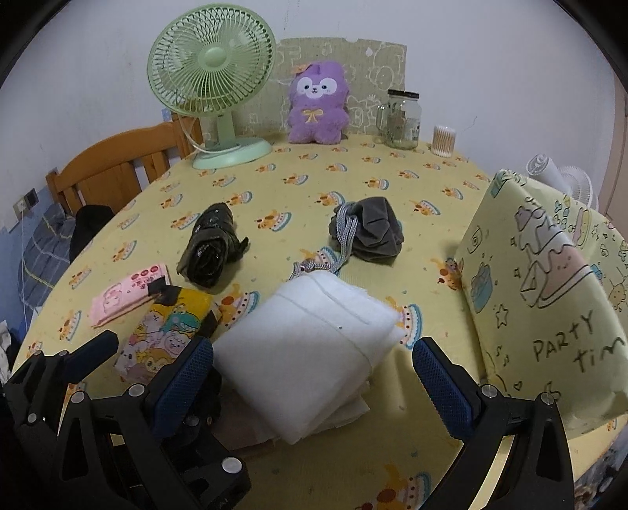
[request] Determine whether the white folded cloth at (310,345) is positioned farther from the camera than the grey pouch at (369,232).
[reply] no
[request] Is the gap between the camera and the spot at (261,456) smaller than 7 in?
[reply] yes
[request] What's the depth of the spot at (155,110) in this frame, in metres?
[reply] It's about 0.487 m away.
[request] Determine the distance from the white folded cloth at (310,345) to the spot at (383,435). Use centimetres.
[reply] Just about 6.5 cm.
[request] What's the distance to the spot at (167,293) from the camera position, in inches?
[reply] Approximately 5.7 in.
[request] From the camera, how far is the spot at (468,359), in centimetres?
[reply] Roughly 12.7 cm.
